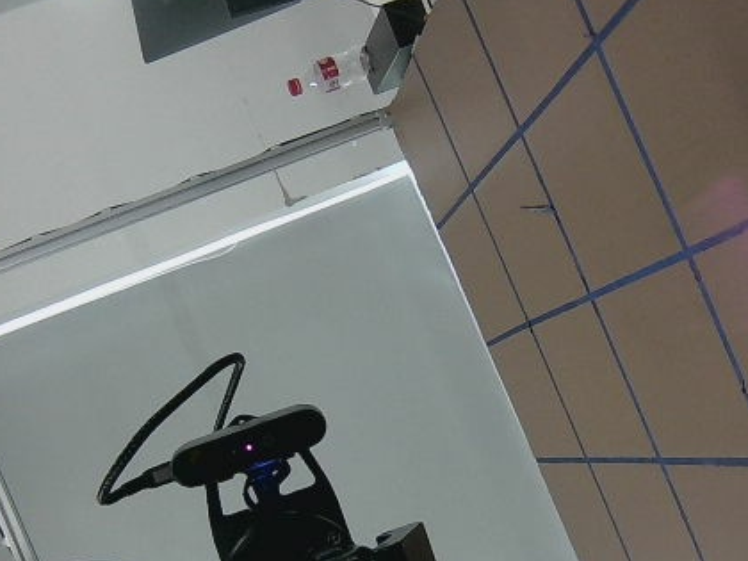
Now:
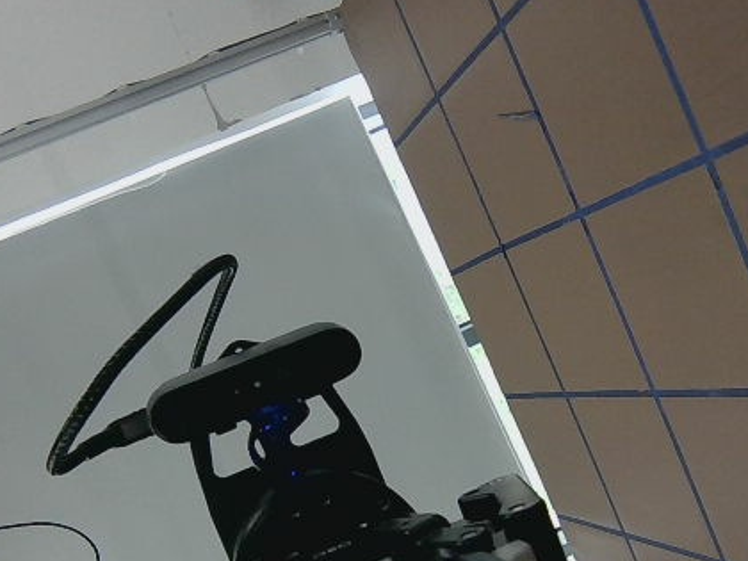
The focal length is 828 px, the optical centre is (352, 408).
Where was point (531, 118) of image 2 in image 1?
[547, 211]
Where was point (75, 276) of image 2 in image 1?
[150, 337]
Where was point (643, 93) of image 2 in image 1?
[635, 196]
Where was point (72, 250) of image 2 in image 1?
[148, 313]
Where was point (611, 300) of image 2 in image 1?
[620, 374]
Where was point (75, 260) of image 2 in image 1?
[150, 323]
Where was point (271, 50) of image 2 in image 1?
[328, 143]
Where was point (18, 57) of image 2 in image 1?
[109, 140]
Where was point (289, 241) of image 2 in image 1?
[347, 308]
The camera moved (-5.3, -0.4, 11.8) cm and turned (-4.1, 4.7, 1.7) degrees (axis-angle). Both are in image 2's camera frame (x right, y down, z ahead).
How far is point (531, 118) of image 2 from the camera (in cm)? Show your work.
Same point in image 1: (547, 211)
Lens distortion: small
With the camera's turn undone = (547, 211) rotated by (4.1, -4.7, -1.7) degrees = (473, 146)
Disparity in x = 473 − 531 = -58 px
Pixels from centre = 473 − 352 = 121 px
Depth = (focal length × move right − pixels from centre × move ahead) / disparity = (828 × (-5.3) − 121 × 11.8) / (-58) = (-4388.4 − 1427.8) / (-58) = -5816.2 / (-58) = 100.3 cm
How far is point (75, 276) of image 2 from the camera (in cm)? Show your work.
Same point in image 1: (150, 337)
Lens distortion: small
With the camera's turn undone = (150, 337) rotated by (4.1, -4.7, -1.7) degrees = (71, 282)
Disparity in y = 282 − 276 = 6 px, too small to triangulate
Estimated depth ≈ 232.2 cm
